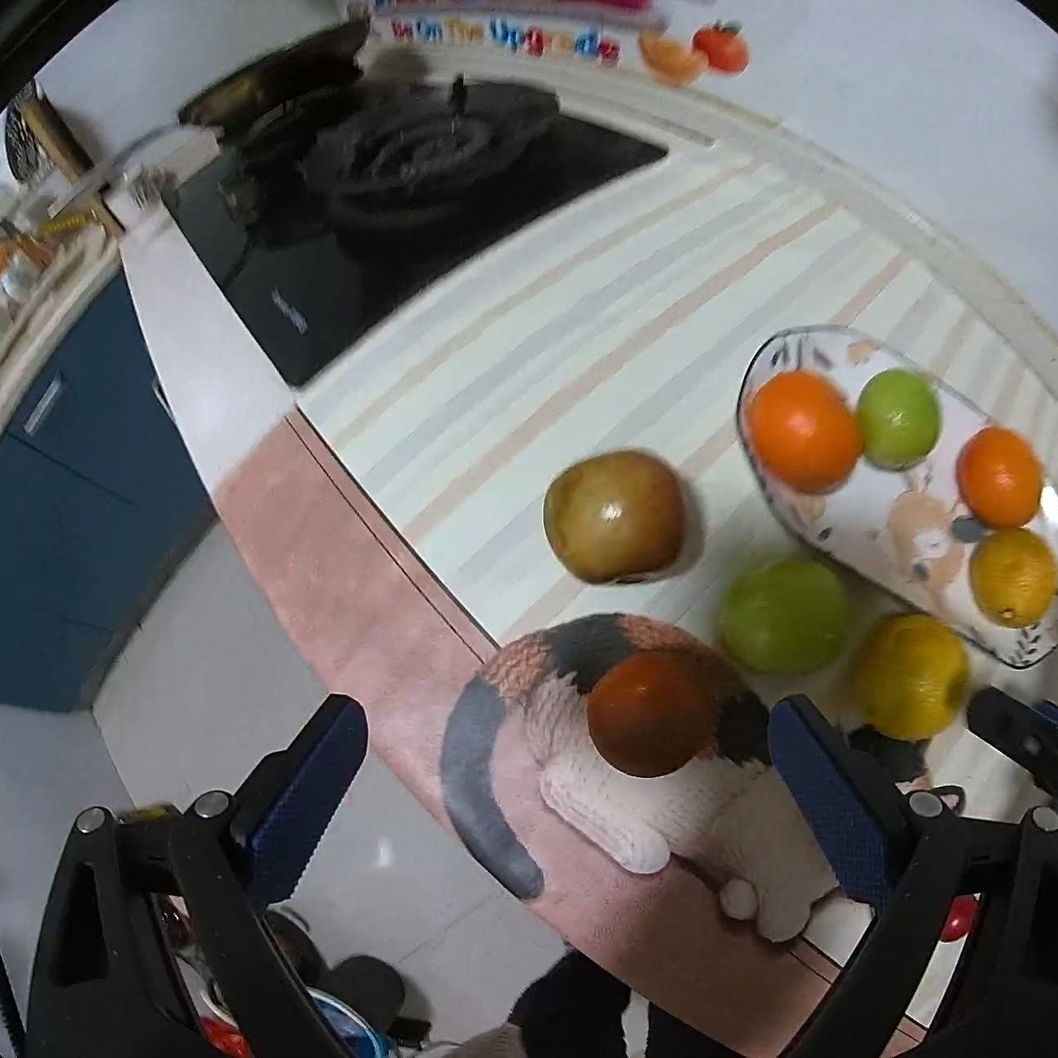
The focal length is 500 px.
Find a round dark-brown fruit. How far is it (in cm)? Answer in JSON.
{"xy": [613, 512], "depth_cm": 20.4}
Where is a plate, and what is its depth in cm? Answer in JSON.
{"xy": [902, 526], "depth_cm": 24.5}
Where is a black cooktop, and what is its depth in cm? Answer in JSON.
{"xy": [387, 167], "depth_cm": 34.3}
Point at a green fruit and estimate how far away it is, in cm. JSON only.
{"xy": [785, 615], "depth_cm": 19.7}
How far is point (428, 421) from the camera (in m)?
0.287
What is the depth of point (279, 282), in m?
0.336
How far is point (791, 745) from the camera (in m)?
0.095
